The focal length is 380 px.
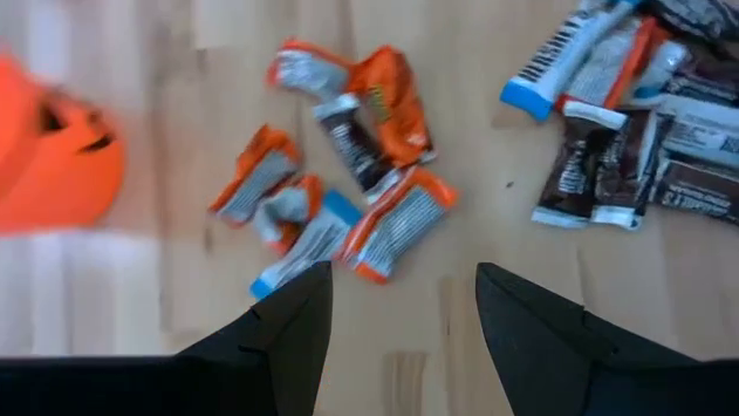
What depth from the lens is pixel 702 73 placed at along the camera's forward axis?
20.7 cm

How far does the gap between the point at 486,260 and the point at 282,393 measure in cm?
20.1

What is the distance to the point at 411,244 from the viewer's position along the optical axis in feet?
0.82

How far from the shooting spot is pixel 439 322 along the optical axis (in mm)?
247

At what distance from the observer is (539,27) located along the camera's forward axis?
24.5cm

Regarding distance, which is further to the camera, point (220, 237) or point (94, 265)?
point (94, 265)

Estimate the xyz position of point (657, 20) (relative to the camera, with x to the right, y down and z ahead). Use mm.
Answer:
(171, -111, 223)

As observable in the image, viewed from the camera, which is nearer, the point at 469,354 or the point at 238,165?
the point at 469,354

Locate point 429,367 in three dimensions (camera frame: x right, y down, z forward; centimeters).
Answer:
(3.9, 10.5, 24.7)

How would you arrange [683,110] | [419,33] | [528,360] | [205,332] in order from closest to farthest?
1. [528,360]
2. [683,110]
3. [419,33]
4. [205,332]

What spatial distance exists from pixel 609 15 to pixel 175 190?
0.32 m

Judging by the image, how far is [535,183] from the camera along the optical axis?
0.24 meters

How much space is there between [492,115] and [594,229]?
95 millimetres

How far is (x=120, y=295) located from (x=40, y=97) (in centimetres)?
15.7

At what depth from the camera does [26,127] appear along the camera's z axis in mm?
234

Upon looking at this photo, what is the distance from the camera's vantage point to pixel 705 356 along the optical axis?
21.1 cm

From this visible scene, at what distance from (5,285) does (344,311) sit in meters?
0.32

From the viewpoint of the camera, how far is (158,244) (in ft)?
0.99

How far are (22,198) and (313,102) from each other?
7.79 inches

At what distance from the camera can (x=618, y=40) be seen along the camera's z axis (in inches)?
8.43

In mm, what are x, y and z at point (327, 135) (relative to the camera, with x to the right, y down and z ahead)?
(-30, -52, 275)

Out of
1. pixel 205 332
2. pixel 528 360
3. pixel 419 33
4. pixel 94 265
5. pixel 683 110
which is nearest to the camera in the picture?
pixel 528 360

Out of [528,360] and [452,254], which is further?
[452,254]
